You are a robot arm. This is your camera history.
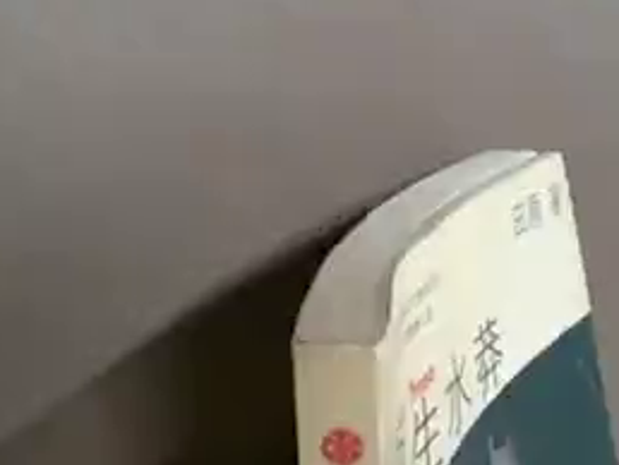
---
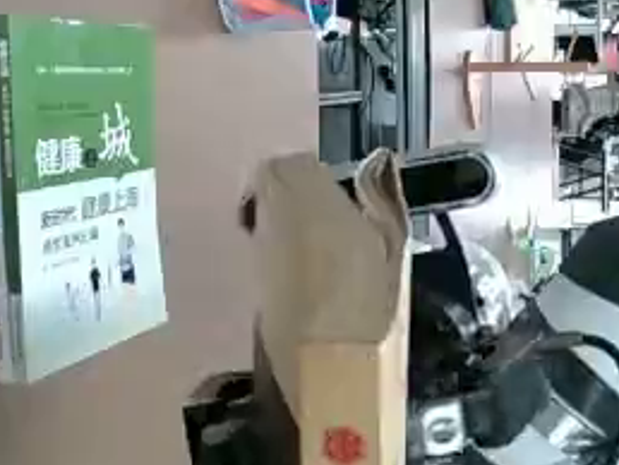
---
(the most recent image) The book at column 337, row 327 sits 0.12 m from the camera.
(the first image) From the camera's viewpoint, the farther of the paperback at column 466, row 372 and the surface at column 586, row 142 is the surface at column 586, row 142.
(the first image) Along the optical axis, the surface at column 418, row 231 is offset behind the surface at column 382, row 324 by 0.04 m.
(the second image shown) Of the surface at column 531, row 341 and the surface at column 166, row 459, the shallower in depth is the surface at column 531, row 341.
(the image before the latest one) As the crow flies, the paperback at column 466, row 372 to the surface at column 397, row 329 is 0.04 m.
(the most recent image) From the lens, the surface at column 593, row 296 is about 0.51 m away.
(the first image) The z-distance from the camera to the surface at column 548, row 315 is 0.23 m.
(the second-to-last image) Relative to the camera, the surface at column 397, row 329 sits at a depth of 0.16 m.
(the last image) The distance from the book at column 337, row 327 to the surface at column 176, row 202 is 0.79 m.
